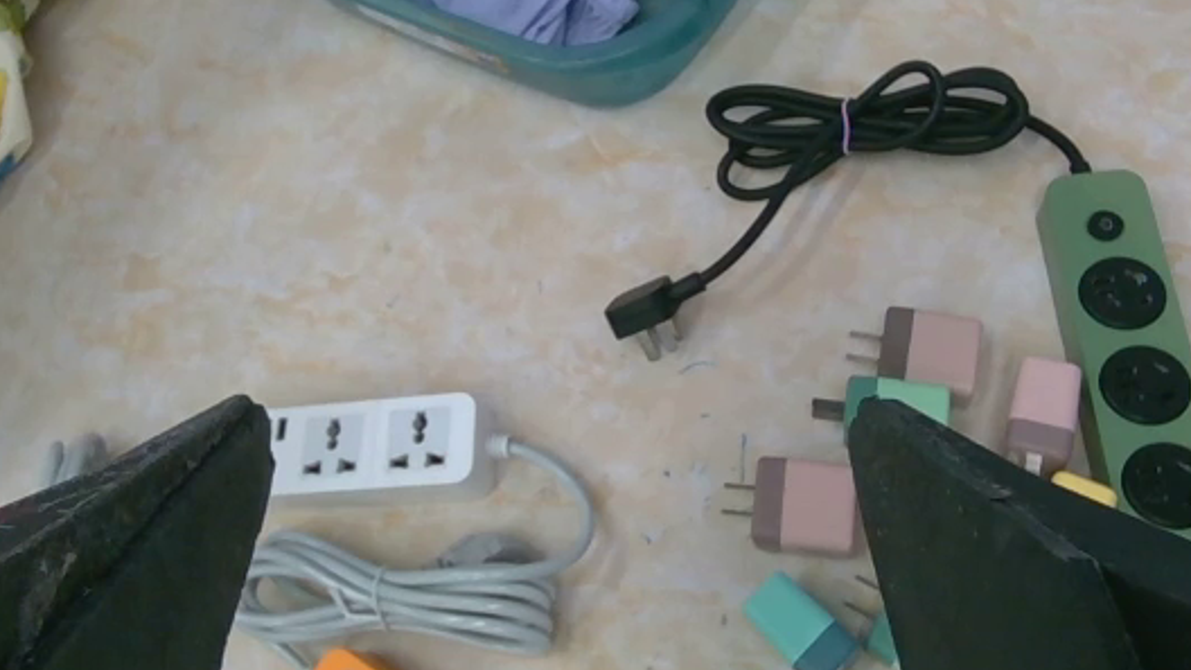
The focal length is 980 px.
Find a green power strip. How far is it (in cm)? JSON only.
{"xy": [1153, 452], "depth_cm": 41.4}
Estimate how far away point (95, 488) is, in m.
0.100
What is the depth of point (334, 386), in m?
0.565
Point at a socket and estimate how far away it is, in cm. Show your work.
Pixel: (377, 450)
Edges: (379, 401), (384, 502)
Span in the image = √((384 - 379)² + (502 - 401)²) = 101 px
Real span ≈ 5.3 cm
Distance from the camera = focal length · real span / span in the image = 980 · 5.3 / 101 = 51.4 cm
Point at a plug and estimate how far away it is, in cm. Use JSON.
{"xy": [643, 310], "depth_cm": 50.1}
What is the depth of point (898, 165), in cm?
53.8
